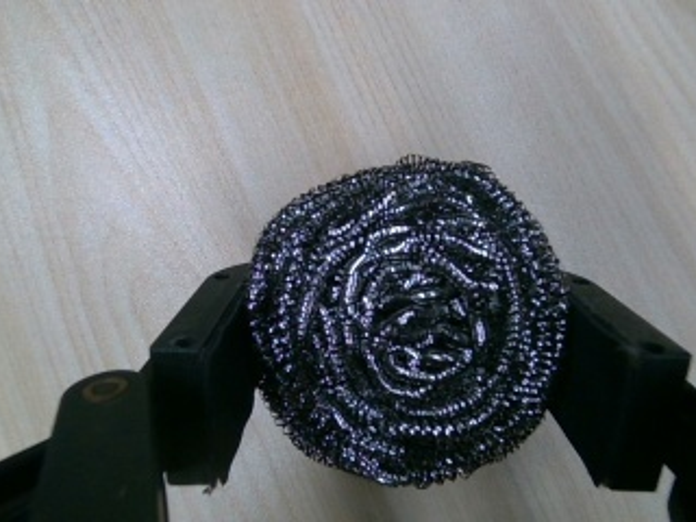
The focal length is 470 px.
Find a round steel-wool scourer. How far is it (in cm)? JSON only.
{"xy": [407, 288], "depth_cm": 6.3}
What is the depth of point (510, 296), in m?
0.064
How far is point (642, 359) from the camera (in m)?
0.062
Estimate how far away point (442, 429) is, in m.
0.064
